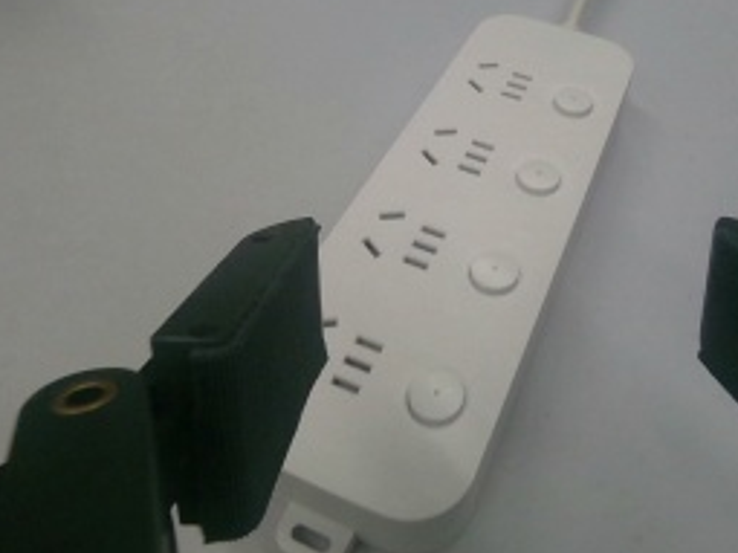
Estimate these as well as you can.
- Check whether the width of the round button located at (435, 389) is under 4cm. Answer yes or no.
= yes
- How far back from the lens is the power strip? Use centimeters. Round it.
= 19
